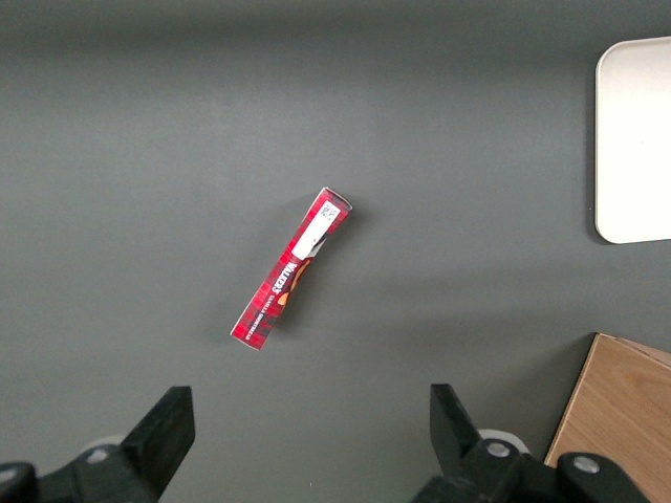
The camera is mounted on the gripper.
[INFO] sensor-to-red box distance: 494 mm
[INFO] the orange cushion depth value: not in the image
